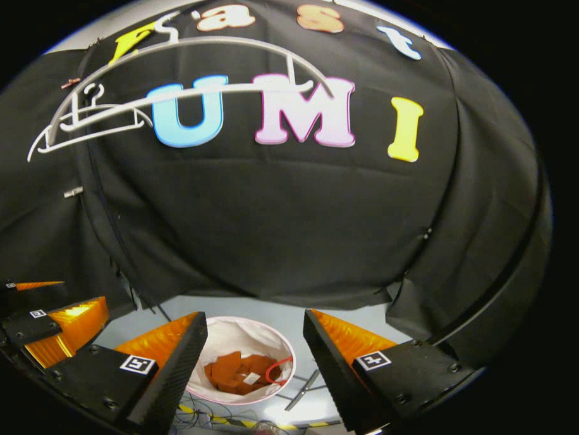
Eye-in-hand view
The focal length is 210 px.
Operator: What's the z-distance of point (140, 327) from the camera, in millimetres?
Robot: 851
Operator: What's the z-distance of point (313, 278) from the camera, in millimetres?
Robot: 1048
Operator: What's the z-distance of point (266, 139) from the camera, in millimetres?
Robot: 661
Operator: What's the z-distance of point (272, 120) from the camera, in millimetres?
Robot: 629
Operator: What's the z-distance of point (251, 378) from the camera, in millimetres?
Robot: 501
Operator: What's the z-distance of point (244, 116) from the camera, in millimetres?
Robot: 612
